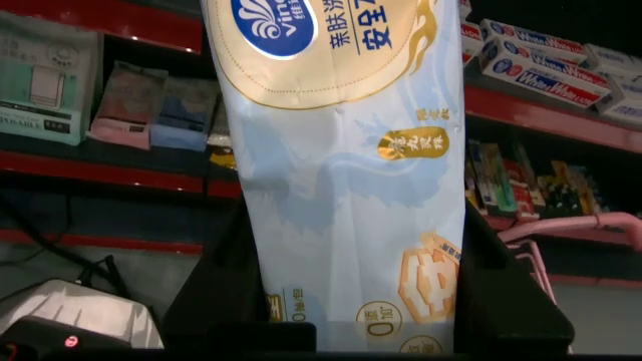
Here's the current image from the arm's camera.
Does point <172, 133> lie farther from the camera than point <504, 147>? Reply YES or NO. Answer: NO.
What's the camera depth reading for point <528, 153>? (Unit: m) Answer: 1.039
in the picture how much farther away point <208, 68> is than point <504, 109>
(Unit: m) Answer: 0.319
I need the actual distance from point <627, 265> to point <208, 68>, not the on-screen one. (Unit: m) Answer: 1.829
